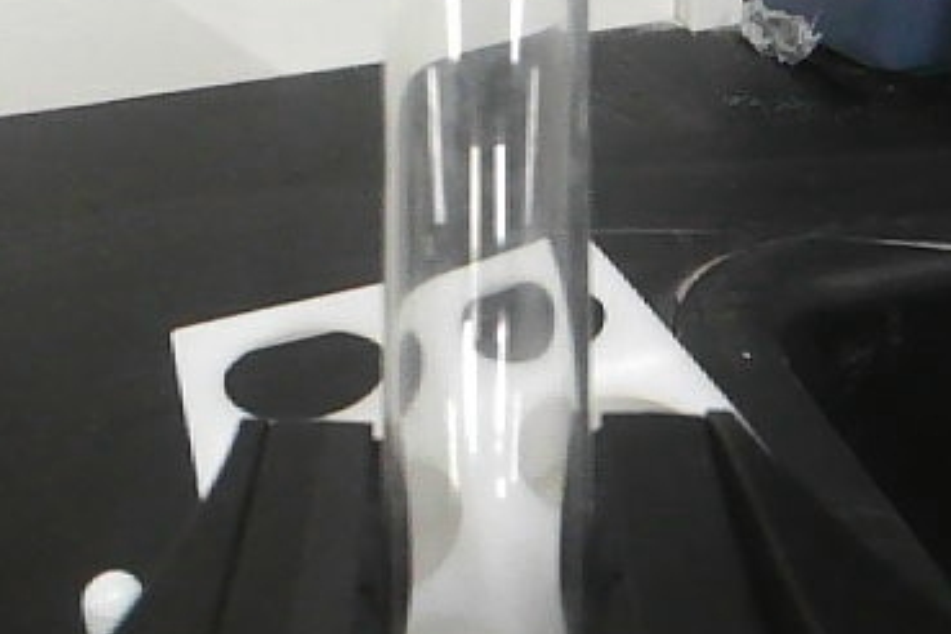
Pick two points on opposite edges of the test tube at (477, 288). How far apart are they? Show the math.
True size ~ 1.7 cm
Edges: (387, 288), (586, 288)
Apparent size = 586 - 387 = 199 px
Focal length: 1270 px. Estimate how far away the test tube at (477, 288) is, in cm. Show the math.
Depth = focal length * true size / apparent size = 1270 * 1.7 / 199 = 10.8 cm
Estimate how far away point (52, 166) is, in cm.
45.6
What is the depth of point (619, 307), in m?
0.197
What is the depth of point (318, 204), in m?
0.422
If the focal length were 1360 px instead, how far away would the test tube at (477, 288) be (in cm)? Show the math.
Depth = focal length * true size / apparent size = 1360 * 1.7 / 199 = 11.6 cm
